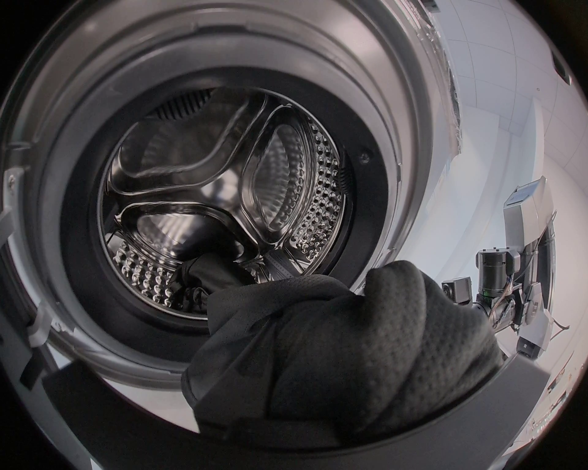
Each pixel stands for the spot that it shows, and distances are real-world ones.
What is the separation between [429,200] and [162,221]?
1.765ft

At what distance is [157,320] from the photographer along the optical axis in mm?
142

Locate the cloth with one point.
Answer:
[356, 343]

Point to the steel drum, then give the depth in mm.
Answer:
(222,188), 321 mm

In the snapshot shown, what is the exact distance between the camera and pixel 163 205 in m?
0.28

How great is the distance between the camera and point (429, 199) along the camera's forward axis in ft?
0.69

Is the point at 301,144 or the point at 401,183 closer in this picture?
the point at 401,183

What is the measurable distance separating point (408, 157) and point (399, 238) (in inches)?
5.38

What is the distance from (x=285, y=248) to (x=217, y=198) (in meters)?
0.27

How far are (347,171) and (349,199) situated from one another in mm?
44

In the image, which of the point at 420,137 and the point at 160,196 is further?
the point at 160,196

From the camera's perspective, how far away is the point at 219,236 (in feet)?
1.27

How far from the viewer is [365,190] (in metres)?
0.17

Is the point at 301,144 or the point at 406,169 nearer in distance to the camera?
the point at 406,169

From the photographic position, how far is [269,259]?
17.16 inches

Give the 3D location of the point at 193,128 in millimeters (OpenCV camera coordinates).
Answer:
(-202, -214, 250)

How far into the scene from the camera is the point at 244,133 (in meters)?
0.29

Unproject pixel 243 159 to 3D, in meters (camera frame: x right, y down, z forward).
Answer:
(-0.109, -0.159, 0.311)

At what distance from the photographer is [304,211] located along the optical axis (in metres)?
0.48
